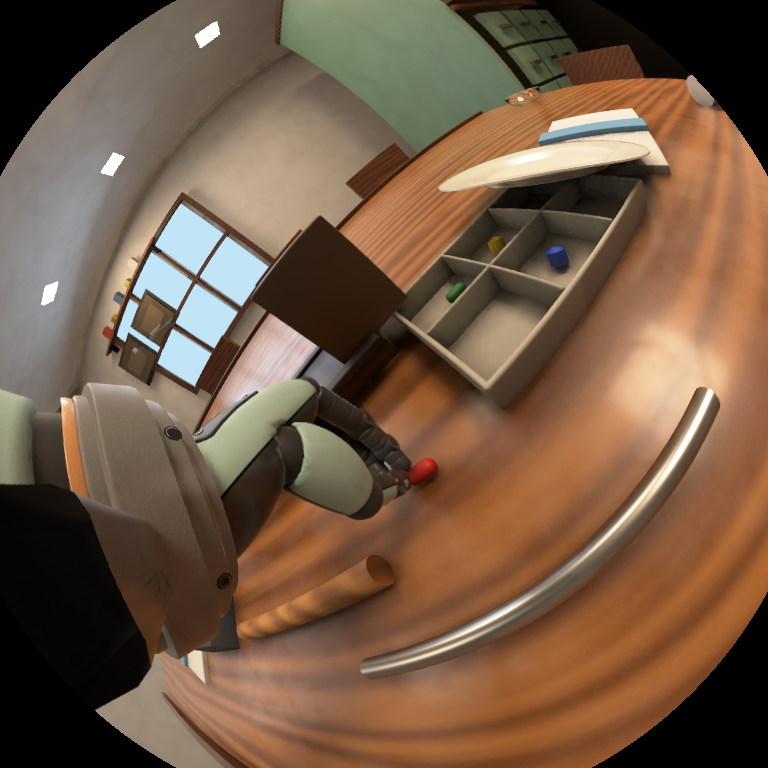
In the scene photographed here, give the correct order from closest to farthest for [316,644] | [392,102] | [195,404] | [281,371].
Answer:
[316,644], [281,371], [392,102], [195,404]

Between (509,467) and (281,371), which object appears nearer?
(509,467)

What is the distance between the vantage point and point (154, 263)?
95.27 inches

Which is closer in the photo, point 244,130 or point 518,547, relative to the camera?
point 518,547

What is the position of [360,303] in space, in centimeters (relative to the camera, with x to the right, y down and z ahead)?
(-1.9, -6.4, 20.1)

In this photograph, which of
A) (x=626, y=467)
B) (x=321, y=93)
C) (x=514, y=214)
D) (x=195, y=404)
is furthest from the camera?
(x=195, y=404)

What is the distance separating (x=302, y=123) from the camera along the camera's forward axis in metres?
2.238

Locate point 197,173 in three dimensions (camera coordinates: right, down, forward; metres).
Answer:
(-2.549, -2.877, 2.111)

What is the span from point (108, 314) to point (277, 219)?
3.207 metres

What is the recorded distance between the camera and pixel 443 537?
12.4 centimetres

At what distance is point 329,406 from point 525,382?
0.344ft

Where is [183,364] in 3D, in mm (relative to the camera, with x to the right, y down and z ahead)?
(-3172, -308, 3316)

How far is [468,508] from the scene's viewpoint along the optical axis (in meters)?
0.124

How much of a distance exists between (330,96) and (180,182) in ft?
8.007

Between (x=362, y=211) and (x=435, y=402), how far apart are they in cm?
101.5

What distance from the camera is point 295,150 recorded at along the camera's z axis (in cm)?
245.9

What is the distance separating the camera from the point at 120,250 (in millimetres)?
2107

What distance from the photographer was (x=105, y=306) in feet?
7.723

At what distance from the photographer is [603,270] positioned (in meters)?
0.111

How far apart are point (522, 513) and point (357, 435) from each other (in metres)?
0.095

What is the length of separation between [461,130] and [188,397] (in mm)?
4982

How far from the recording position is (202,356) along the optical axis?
3393 millimetres

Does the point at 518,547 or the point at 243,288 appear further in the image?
the point at 243,288
